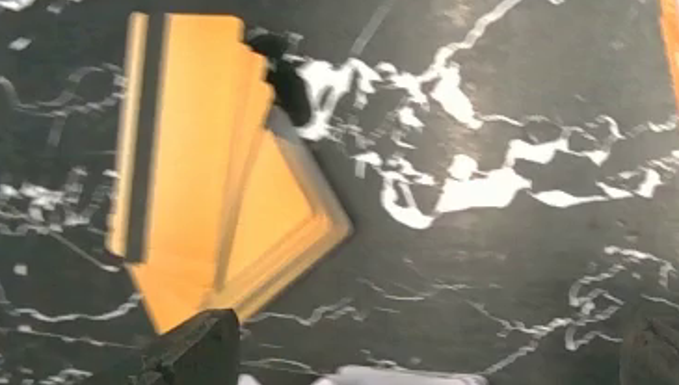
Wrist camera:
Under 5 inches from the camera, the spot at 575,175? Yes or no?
no
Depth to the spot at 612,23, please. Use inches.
Approximately 7 inches.
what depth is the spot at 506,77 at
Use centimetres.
Looks like 19 centimetres.
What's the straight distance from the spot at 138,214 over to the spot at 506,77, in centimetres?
About 12 centimetres, straight-line.
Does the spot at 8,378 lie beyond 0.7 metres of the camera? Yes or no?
no
